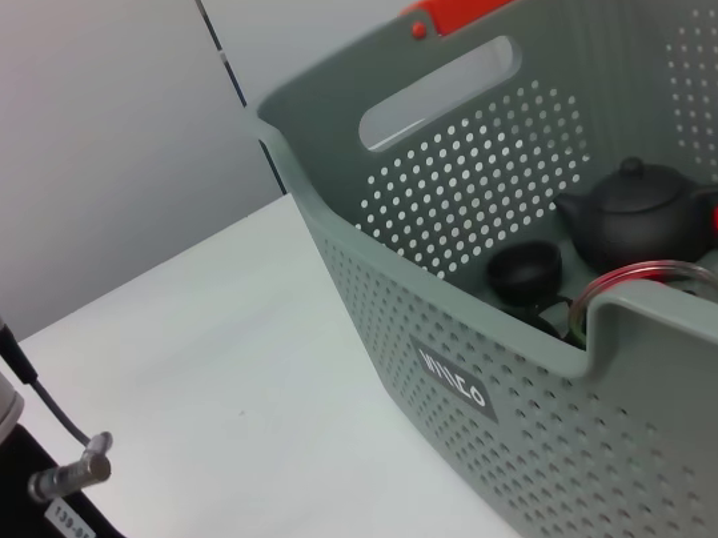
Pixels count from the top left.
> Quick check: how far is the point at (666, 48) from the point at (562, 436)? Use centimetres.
30.2cm
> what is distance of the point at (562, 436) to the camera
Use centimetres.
26.2cm
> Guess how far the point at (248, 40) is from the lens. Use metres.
0.906m
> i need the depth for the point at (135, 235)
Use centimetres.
93.6cm
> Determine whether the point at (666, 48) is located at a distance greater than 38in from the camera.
No
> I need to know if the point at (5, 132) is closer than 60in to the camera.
Yes
